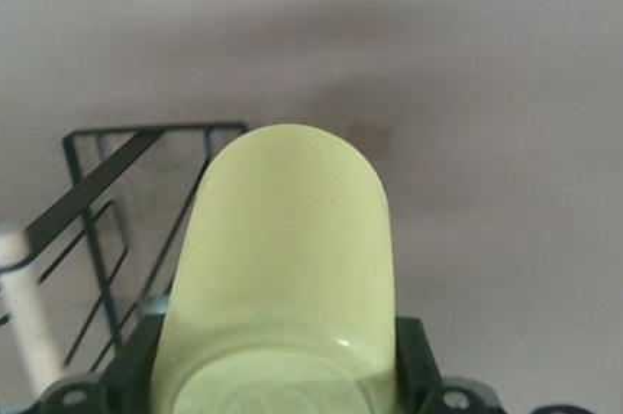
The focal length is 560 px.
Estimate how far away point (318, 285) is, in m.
0.127
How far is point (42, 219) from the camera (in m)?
0.263
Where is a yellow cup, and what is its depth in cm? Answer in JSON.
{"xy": [276, 377], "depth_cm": 11.7}
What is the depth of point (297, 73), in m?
0.369
